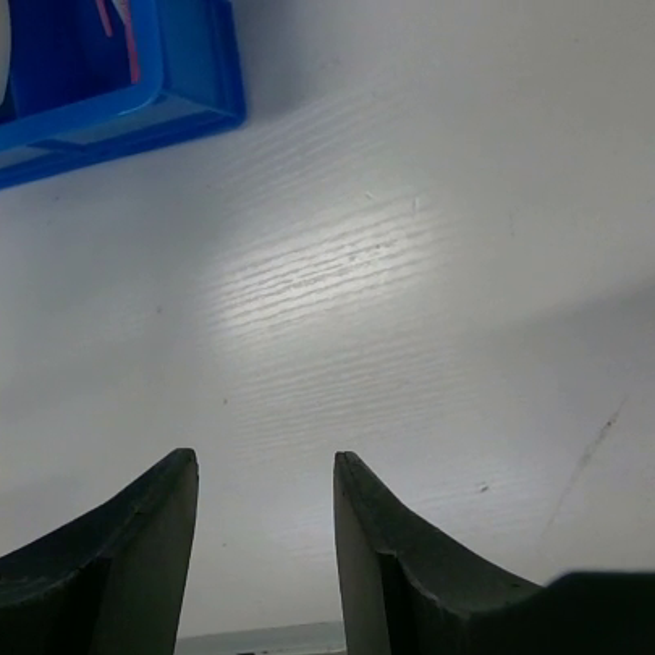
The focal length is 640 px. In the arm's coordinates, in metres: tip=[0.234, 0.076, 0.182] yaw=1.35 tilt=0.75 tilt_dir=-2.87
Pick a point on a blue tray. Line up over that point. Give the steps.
Blue tray: pixel (73, 112)
Going straight down, the gripper lands at: (425, 350)
Gap right in the picture ≈ -0.121 m
Gap up in the picture ≈ 0.100 m
Picture right, in the arm's axes = (cos(yaw), sin(yaw)) = (cos(1.35), sin(1.35)) = (0.219, 0.976)
Picture up, in the arm's axes = (-sin(yaw), cos(yaw)) = (-0.976, 0.219)
Move = gap right × picture right + gap up × picture up = -0.121 × (0.219, 0.976) + 0.100 × (-0.976, 0.219) = (-0.124, -0.096) m
Target = tip + move = (0.234, 0.076) + (-0.124, -0.096) = (0.110, -0.020) m
Length of the move = √((-0.124)² + (-0.096)²) = 0.157 m
Lined up before the move (within 0.02 m)? 0.157 ≥ 0.02, so no
